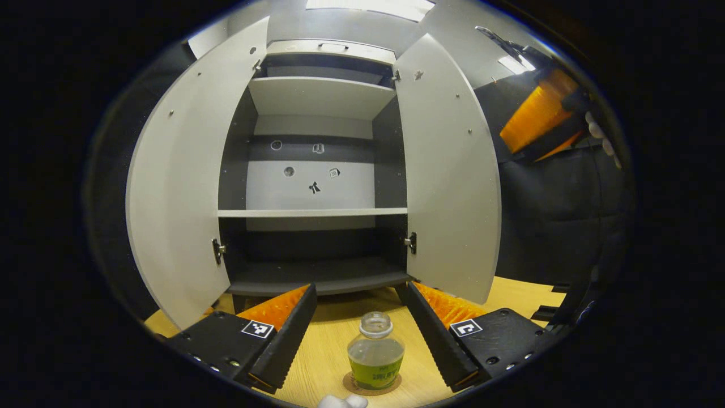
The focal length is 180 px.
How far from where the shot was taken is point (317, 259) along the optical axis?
561 mm

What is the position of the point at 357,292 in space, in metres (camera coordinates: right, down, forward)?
(-0.013, 0.323, 0.537)

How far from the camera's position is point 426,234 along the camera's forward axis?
1.216ft

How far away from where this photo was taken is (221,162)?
0.302m

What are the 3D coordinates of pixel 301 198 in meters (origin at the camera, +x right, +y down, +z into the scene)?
(-0.206, -0.031, 0.598)

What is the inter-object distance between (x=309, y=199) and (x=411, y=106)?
0.465 metres

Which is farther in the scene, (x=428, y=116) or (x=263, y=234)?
(x=263, y=234)

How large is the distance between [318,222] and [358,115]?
49.5 cm

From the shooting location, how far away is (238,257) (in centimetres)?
39.5

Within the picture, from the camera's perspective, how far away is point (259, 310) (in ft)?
0.282

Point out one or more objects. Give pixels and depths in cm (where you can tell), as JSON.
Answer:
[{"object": "grey cabinet", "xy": [317, 212], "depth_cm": 35.8}, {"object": "clear bottle", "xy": [375, 353]}, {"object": "round cork coaster", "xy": [369, 391]}]

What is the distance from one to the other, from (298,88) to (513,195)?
53.03 inches

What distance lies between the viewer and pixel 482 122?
0.697ft

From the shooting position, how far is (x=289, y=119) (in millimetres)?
579

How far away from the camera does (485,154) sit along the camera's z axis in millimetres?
221

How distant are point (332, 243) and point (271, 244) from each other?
20.8cm

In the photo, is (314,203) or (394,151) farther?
(314,203)

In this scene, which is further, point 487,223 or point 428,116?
point 428,116
